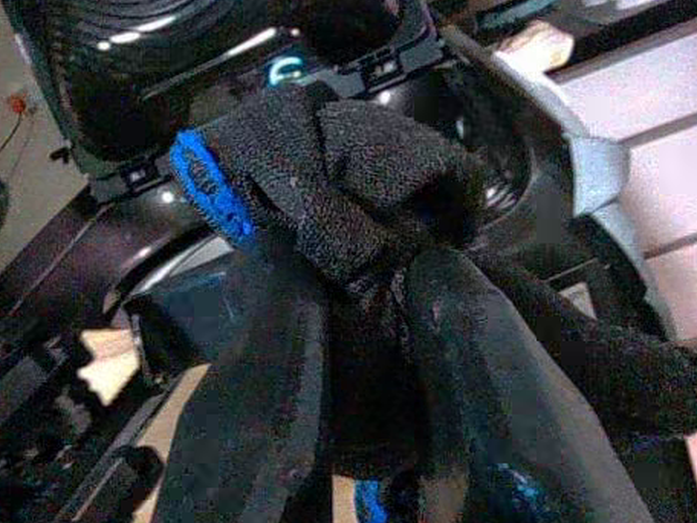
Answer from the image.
### Given the spot at pixel column 506, row 68 and the spot at pixel column 544, row 35, return the one farther from the camera.
The spot at pixel column 544, row 35 is the more distant one.

### Tell which is farther away: the spot at pixel column 622, row 34 or the spot at pixel column 204, row 187.
It would be the spot at pixel column 622, row 34.

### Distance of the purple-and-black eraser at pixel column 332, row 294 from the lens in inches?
I can't spot any purple-and-black eraser.

